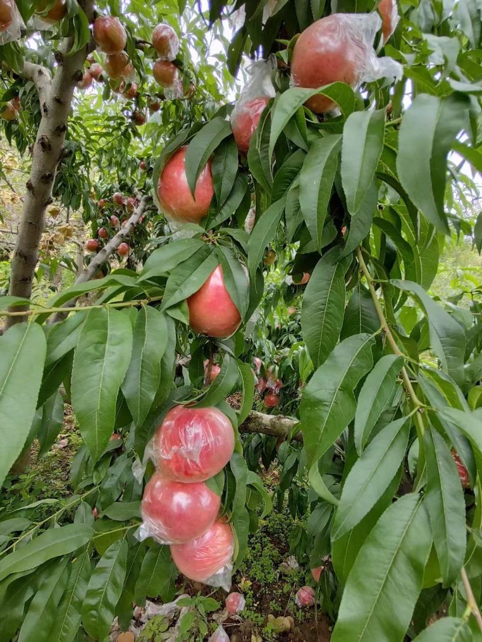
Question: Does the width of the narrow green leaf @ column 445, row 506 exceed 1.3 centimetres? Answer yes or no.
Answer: Yes

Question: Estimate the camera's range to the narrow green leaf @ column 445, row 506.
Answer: Around 34.3 centimetres

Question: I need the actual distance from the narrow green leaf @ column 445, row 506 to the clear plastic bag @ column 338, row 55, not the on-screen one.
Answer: Around 44.3 centimetres

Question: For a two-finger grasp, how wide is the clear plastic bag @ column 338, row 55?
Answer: Around 11.0 centimetres

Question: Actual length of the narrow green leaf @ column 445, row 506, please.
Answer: Around 12.1 centimetres

